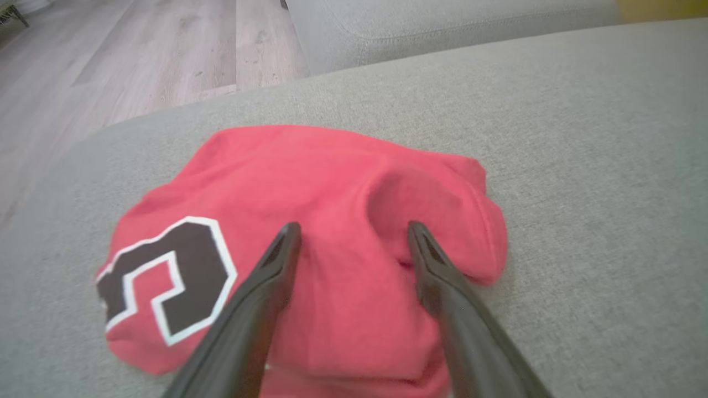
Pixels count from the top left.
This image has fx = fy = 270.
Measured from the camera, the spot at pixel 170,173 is 20.8 cm away.
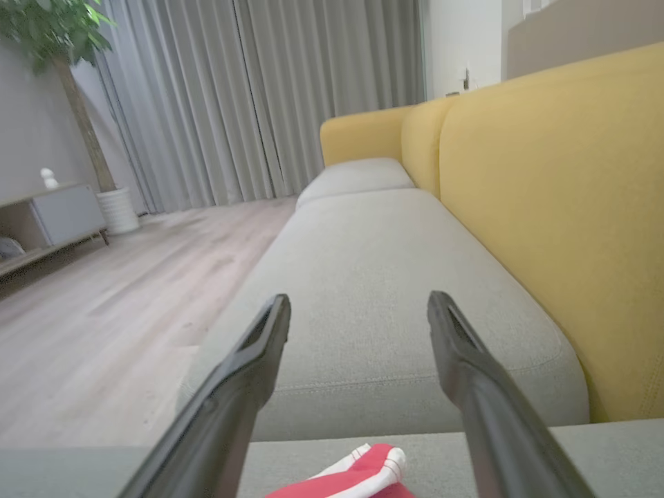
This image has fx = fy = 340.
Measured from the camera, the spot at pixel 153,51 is 326.7 cm away.
